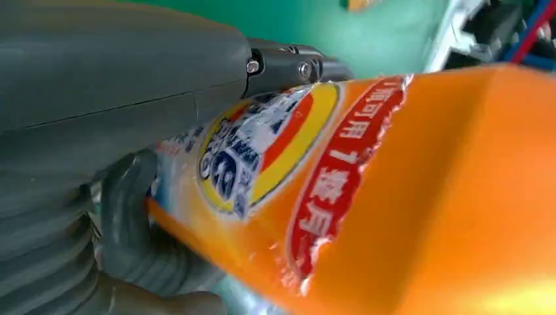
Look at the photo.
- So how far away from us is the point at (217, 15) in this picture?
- 28.6 cm
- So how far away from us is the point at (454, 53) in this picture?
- 84.0 cm
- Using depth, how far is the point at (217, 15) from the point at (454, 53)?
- 82.6 cm
